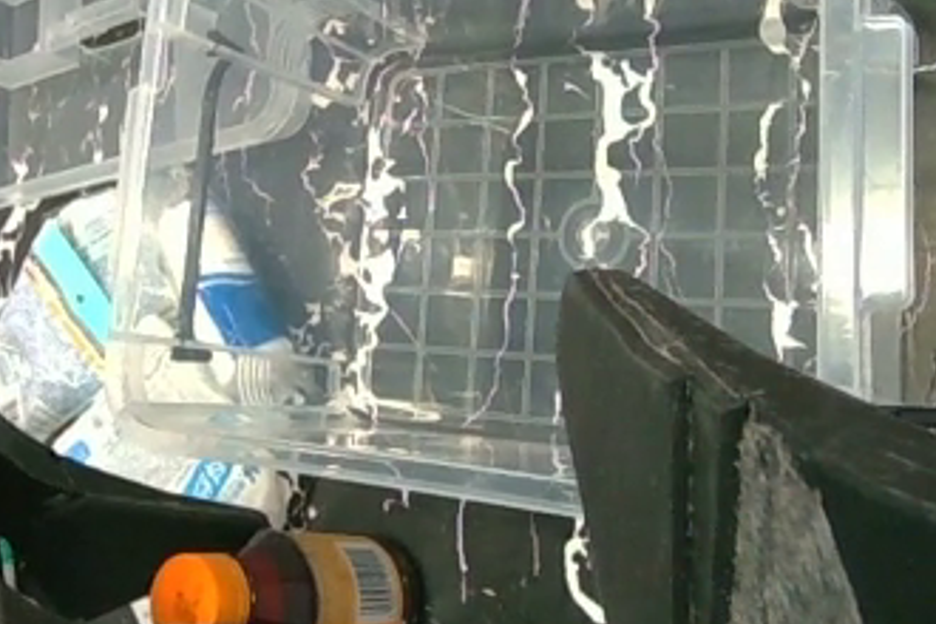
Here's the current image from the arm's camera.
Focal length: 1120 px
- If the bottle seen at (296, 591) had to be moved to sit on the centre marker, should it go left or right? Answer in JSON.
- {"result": "right"}
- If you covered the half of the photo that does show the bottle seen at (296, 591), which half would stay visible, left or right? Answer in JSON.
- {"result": "right"}
